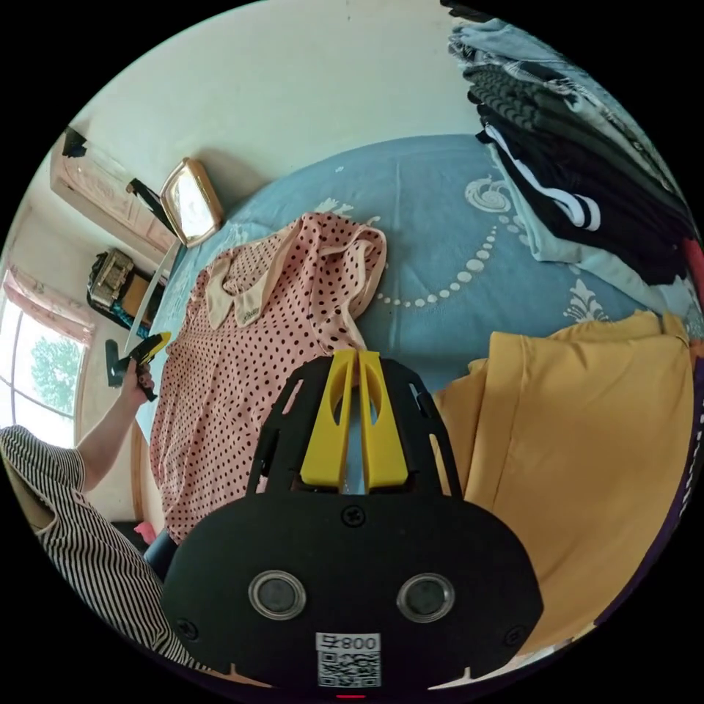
Nearer to camera: point 178,267, or point 515,271?
point 515,271
Which of point 362,285 and point 483,445 is at the front, depth-wise?
point 483,445
What's the z-distance of point 199,294 from the camera? In centimeters, please.
about 49.9cm
Work out how far point 355,256 is from the camera's viewpoint. In centimeters, please.
about 26.4cm
20cm — is point 373,322 closer than that to the camera?
no
